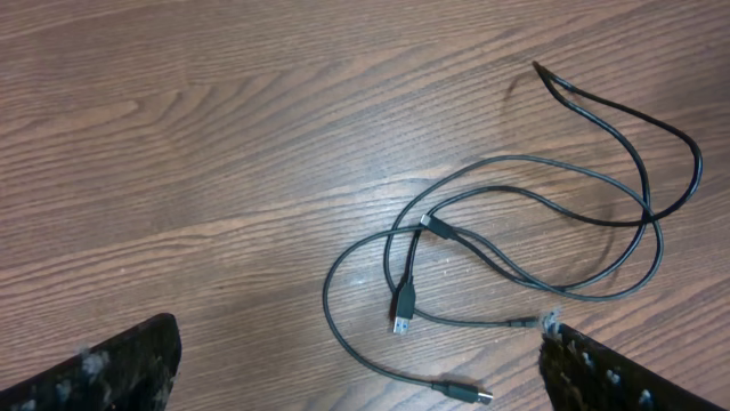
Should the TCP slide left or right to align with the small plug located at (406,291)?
right

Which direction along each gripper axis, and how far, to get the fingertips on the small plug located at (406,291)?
3.4 cm to the right, then 12.6 cm down, then 17.4 cm forward

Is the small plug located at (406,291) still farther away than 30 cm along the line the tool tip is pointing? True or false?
false

